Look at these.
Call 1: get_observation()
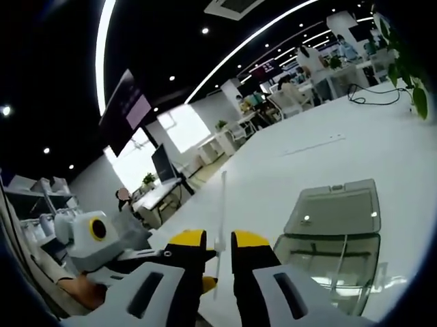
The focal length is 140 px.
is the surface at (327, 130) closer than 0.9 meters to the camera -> yes
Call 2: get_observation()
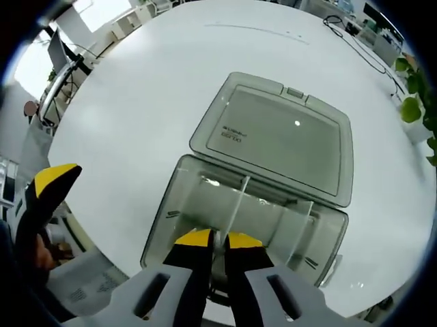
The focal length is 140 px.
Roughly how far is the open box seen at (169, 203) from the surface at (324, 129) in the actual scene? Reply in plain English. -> Looks like 0.18 meters.
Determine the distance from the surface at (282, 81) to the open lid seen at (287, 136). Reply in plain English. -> My estimate is 0.11 meters.
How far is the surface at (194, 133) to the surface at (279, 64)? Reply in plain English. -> Close to 0.20 meters.
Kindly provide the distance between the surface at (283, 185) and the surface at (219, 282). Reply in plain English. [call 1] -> Roughly 0.30 meters in a straight line.
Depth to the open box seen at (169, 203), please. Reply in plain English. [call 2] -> Roughly 0.12 meters from the viewpoint.
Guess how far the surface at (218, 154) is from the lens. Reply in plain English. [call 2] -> Estimated at 0.12 meters.
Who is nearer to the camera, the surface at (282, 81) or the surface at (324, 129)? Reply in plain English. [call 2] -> Looks like the surface at (324, 129).
